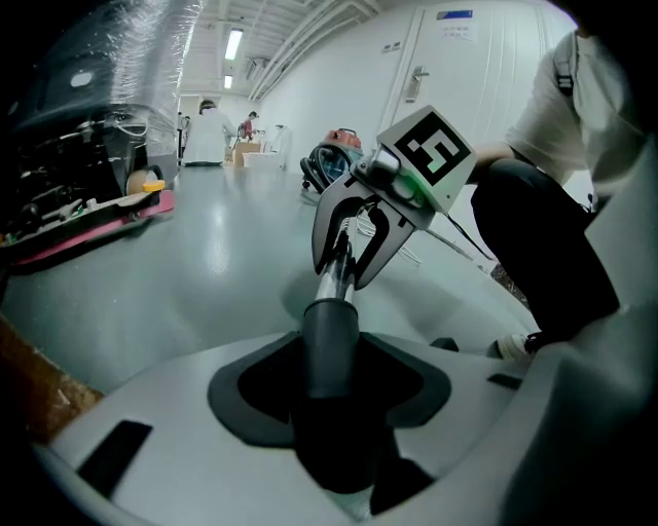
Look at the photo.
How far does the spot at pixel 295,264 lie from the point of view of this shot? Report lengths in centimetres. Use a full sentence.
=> The z-distance from the camera to the spot at pixel 295,264 is 32.0 centimetres.
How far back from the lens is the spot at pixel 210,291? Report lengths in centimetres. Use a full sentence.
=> From the lens, the spot at pixel 210,291 is about 20.7 centimetres away.
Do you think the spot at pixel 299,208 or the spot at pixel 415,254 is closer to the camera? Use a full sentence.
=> Of the spot at pixel 299,208 and the spot at pixel 415,254, the shallower in depth is the spot at pixel 415,254.
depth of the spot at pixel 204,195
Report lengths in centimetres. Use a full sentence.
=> The distance between the lens and the spot at pixel 204,195 is 52.1 centimetres.
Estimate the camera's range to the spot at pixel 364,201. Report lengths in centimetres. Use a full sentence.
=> From where the picture was taken, the spot at pixel 364,201 is about 16.0 centimetres away.
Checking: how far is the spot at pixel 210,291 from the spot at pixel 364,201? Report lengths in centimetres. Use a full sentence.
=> Taking depth into account, the spot at pixel 210,291 and the spot at pixel 364,201 are 25.6 centimetres apart.
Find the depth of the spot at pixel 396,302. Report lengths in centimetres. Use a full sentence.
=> The spot at pixel 396,302 is at a depth of 29.9 centimetres.
